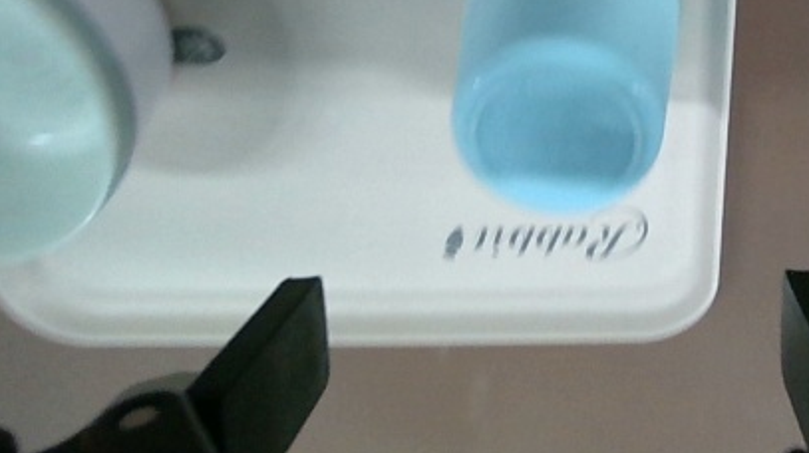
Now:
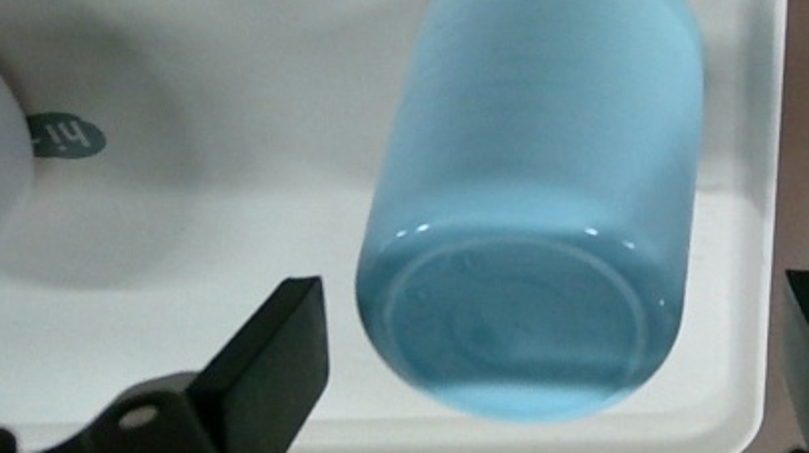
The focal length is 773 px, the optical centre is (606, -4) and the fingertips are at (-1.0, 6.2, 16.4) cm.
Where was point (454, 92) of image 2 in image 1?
out of view
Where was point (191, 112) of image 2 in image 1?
[297, 29]
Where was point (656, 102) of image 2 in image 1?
[649, 6]
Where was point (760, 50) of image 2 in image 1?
out of view
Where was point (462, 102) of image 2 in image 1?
out of view
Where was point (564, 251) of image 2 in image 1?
[591, 79]
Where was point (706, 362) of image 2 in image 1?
[675, 246]
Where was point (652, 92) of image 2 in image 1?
[646, 0]
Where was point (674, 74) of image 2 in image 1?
out of view
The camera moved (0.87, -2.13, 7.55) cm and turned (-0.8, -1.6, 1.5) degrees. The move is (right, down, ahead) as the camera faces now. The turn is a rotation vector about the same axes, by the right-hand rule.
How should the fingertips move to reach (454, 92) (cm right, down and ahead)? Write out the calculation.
Match in image 1: out of view, so can't triangulate
Depth: about 14.9 cm
Right of the camera = (x - centre x) * depth / focal length = (454 - 606) * 14.9 / 773 = -2.9 cm
Down from the camera = (y - centre y) * depth / focal length = (92 - (-4)) * 14.9 / 773 = 1.9 cm
Offset = (right, down, depth) - fingertips = (-2.9, 1.9, 14.9) - (-1.0, 6.2, 16.4) = (-1.9, -4.3, -1.5) cm
Between the fingers? no
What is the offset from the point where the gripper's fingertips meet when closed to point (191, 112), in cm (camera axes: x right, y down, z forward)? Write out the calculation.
Match in image 1: (297, 29)
Lens distortion: small
With the camera's turn undone = (297, 29) rotated by (0.8, 1.6, -1.5) degrees = (323, 26)
Parallax in x = 323 - 191 = 132 px
Pixels from centre = 323 - 606 = -283 px
Depth = (focal length * move right - pixels from centre * move ahead) / parallax = (773 * 0.87 - (-283) * 7.55) / 132 = (672.51 - (-2136.65)) / 132 = 2809.16 / 132 = 21.3 cm
Right of the camera = (x - centre x) * depth / focal length = (191 - 606) * 21.3 / 773 = -11.4 cm
Down from the camera = (y - centre y) * depth / focal length = (112 - (-4)) * 21.3 / 773 = 3.2 cm
Offset = (right, down, depth) - fingertips = (-11.4, 3.2, 21.3) - (-1.0, 6.2, 16.4) = (-10.4, -3.0, 4.9) cm
Between the fingers? no
